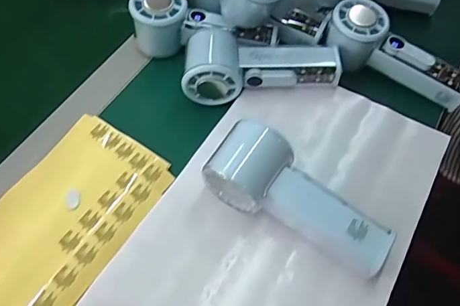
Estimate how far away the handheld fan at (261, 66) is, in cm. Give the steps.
Endpoints: (185, 60), (337, 84)
Physical size ~ 15.6 cm
Size in pixels = sqrt((337 - 185)**2 + (84 - 60)**2) = 154 px
Focal length ~ 440 px
Distance = focal length * physical size / size in pixels = 440 * 15.6 / 154 = 44.6 cm
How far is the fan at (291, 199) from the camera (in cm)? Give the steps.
Endpoints: (216, 149), (393, 243)
Physical size ~ 16.3 cm
Size in pixels = sqrt((393 - 216)**2 + (243 - 149)**2) = 200 px
Distance = focal length * physical size / size in pixels = 440 * 16.3 / 200 = 35.9 cm
